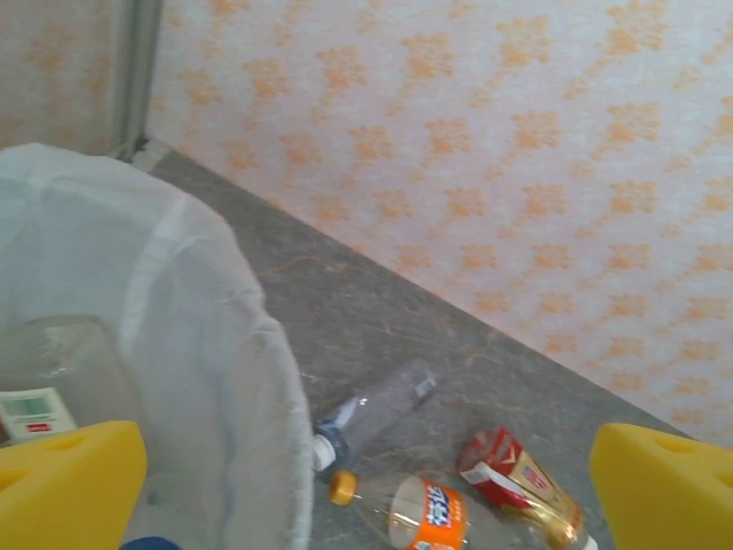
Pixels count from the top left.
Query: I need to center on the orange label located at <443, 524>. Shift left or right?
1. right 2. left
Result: 1
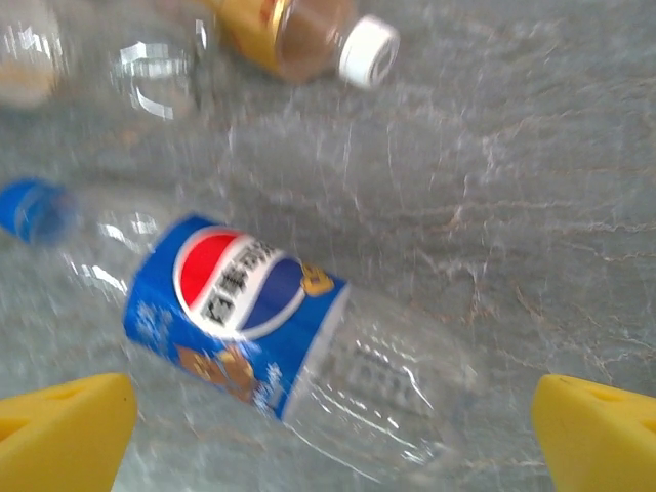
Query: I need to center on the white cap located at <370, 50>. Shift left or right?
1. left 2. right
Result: 2
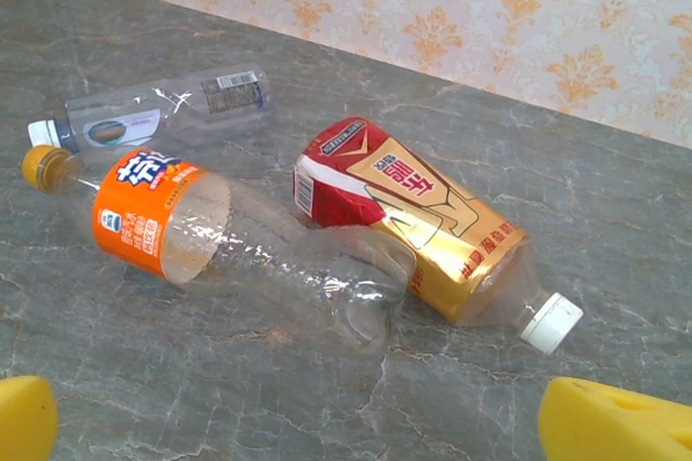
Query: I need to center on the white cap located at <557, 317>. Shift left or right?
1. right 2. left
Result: 1
